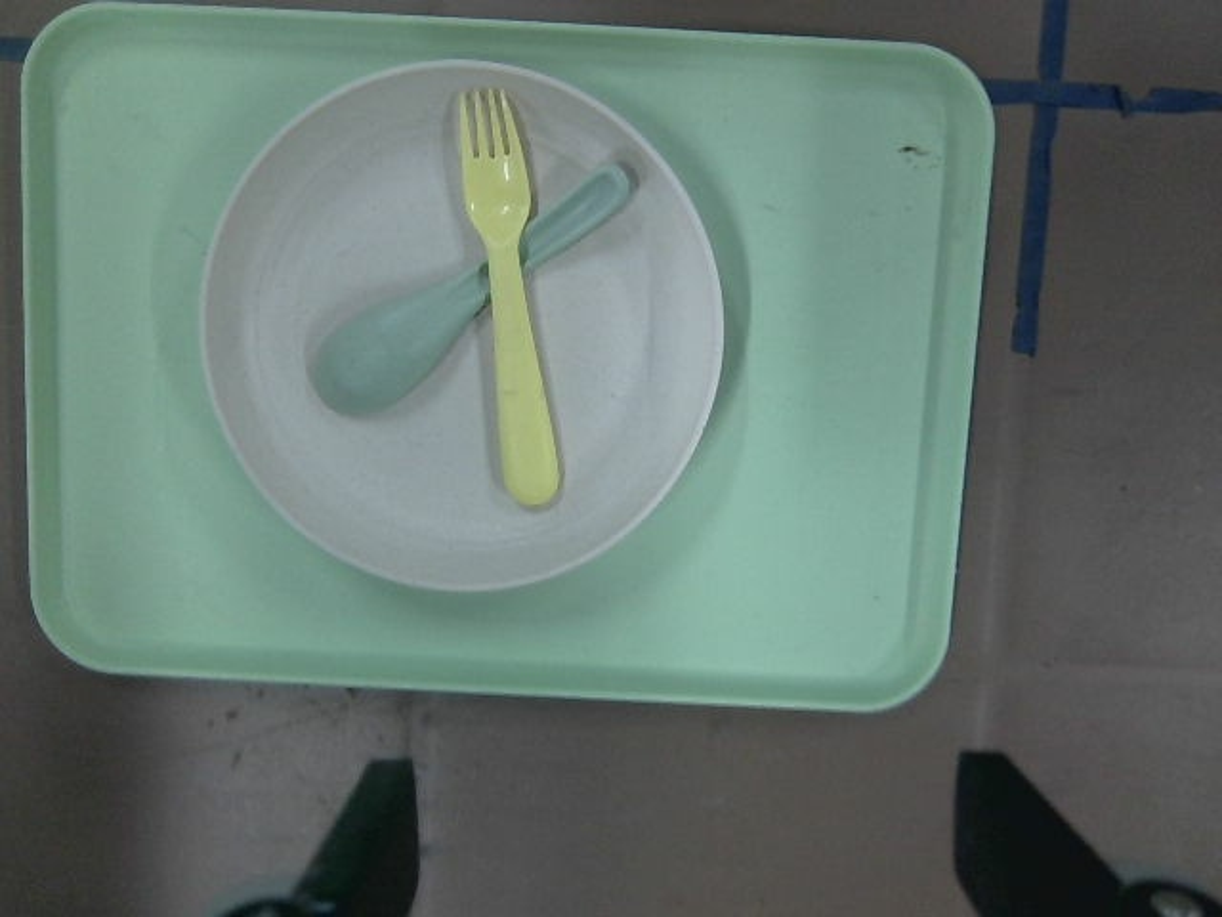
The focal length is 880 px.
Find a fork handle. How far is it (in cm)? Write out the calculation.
Position in the image: (524, 419)
Edge pixels: (505, 244), (534, 504)
Apparent size = √((534 − 505)² + (504 − 244)²) = 262 px
Real size ≈ 10.4 cm
Depth = focal length × real size ÷ apparent size = 880 × 10.4 ÷ 262 = 34.9 cm
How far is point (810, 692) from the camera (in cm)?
37.5
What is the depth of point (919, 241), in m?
0.358
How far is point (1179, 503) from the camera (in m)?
0.370
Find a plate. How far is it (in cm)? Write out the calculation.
Position in the image: (346, 218)
Edge pixels: (463, 62), (463, 589)
Apparent size = 589 − 62 = 527 px
Real size ≈ 20.3 cm
Depth = focal length × real size ÷ apparent size = 880 × 20.3 ÷ 527 = 33.9 cm
